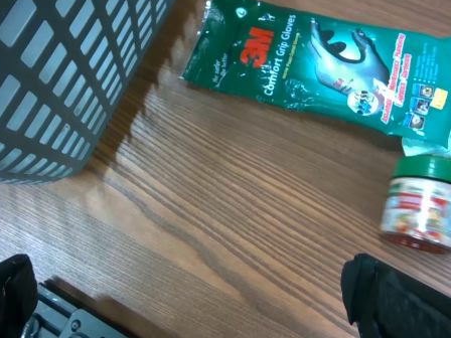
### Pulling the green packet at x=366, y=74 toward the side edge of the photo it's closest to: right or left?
right

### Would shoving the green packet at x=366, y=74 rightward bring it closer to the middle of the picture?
no

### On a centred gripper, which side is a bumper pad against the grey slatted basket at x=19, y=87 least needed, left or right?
right

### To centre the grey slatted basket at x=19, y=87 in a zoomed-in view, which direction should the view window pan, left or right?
left

